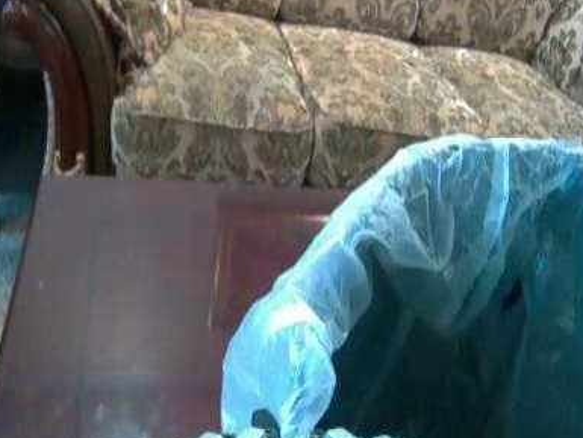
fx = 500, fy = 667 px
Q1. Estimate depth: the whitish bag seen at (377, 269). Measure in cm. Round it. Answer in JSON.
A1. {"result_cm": 23}

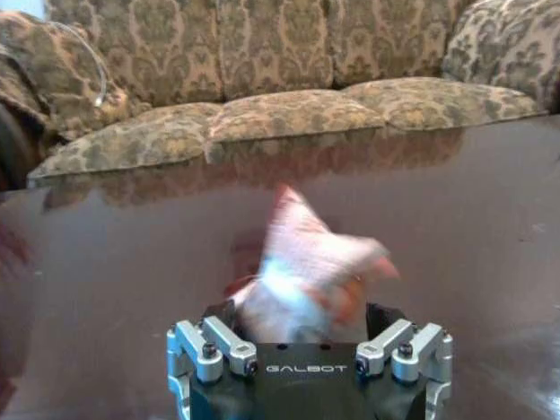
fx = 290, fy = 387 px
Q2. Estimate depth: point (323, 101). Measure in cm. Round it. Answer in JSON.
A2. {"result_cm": 101}

